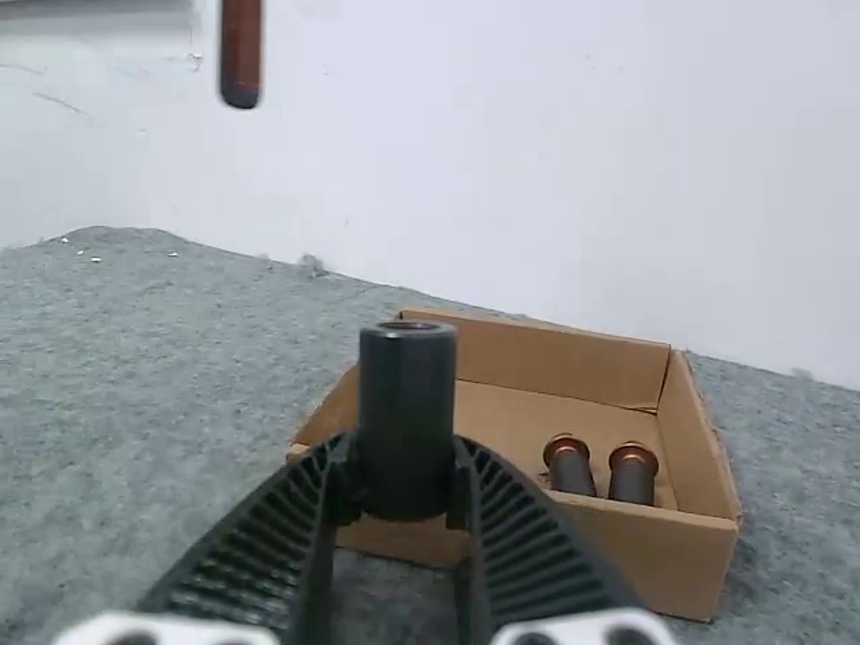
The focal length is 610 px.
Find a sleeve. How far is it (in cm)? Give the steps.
Location: (407, 418)
Opposite edges: (403, 522), (406, 321)
Size in pixels = √((406 − 403)² + (522 − 321)²) = 201 px
Real size ≈ 3.8 cm
Depth = focal length × real size ÷ size in pixels = 610 × 3.8 ÷ 201 = 11.5 cm
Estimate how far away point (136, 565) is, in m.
0.222
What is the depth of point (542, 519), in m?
0.093
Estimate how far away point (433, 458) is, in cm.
11.4
